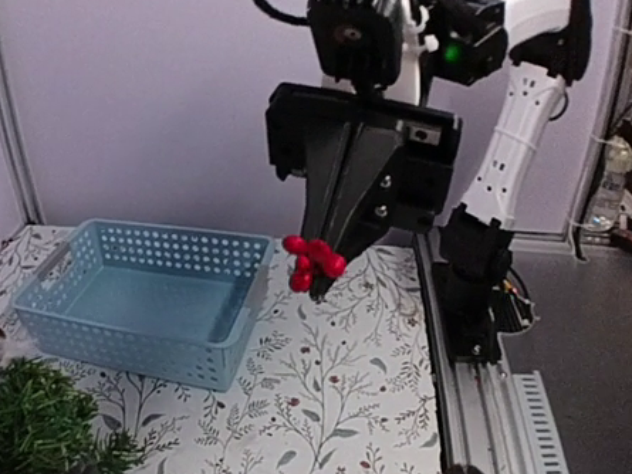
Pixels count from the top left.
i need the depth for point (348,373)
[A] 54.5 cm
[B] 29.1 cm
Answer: A
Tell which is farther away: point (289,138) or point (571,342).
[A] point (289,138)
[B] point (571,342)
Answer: B
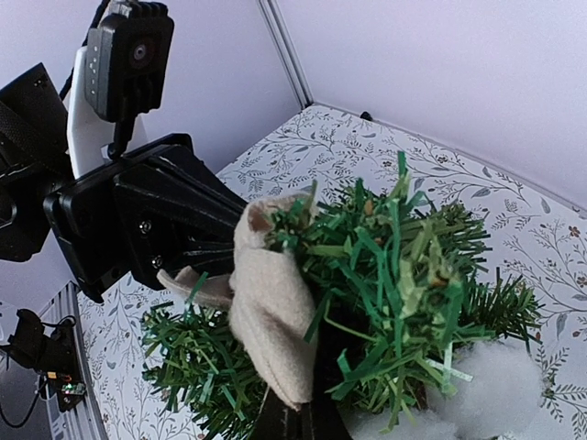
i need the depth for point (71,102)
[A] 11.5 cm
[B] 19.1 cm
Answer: A
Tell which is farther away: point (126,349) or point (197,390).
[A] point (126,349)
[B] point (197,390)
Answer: A
